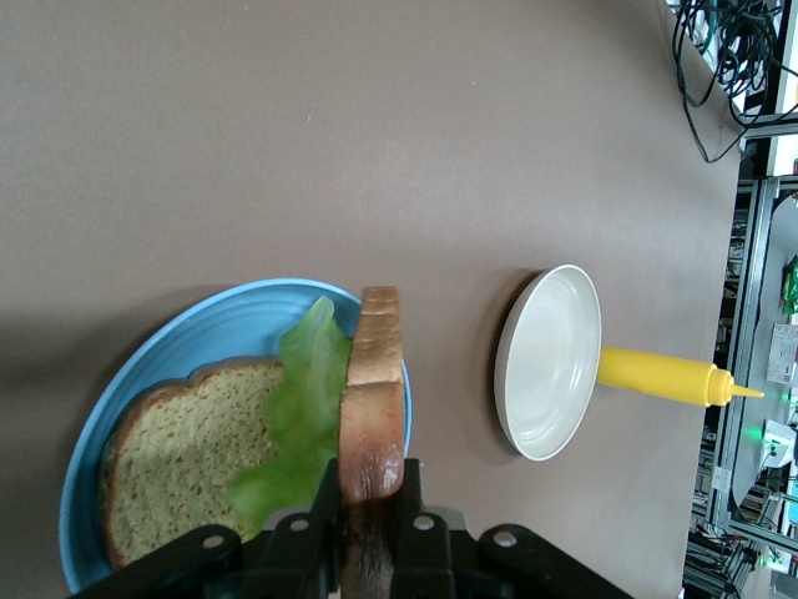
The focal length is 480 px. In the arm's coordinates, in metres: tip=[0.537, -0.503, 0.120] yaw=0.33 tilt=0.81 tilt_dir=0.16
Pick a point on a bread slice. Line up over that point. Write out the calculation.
Bread slice: at (187, 436)
Where the gripper would land: (218, 398)
Gap right in the picture ≈ -0.017 m
Gap up in the picture ≈ -0.014 m
Picture right, in the arm's axes = (cos(yaw), sin(yaw)) = (cos(0.33), sin(0.33)) = (0.946, 0.324)
Picture up, in the arm's axes = (-sin(yaw), cos(yaw)) = (-0.324, 0.946)
Move = gap right × picture right + gap up × picture up = -0.017 × (0.946, 0.324) + (-0.014) × (-0.324, 0.946) = (-0.012, -0.019) m
Goal = tip + move = (0.537, -0.503) + (-0.012, -0.019) = (0.525, -0.522) m
Distance to move = √((-0.012)² + (-0.019)²) = 0.022 m
Lined up already (within 0.02 m)? 0.022 ≥ 0.02, so no
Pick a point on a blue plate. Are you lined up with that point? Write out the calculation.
Blue plate: at (242, 321)
Where the gripper would land: (218, 398)
Gap right in the picture ≈ 0.019 m
Gap up in the picture ≈ 0.036 m
Picture right, in the arm's axes = (cos(yaw), sin(yaw)) = (cos(0.33), sin(0.33)) = (0.946, 0.324)
Picture up, in the arm's axes = (-sin(yaw), cos(yaw)) = (-0.324, 0.946)
Move = gap right × picture right + gap up × picture up = 0.019 × (0.946, 0.324) + 0.036 × (-0.324, 0.946) = (0.006, 0.040) m
Goal = tip + move = (0.537, -0.503) + (0.006, 0.040) = (0.543, -0.463) m
Distance to move = √(0.006² + 0.040²) = 0.040 m
Lined up (within 0.02 m)? 0.040 ≥ 0.02, so no
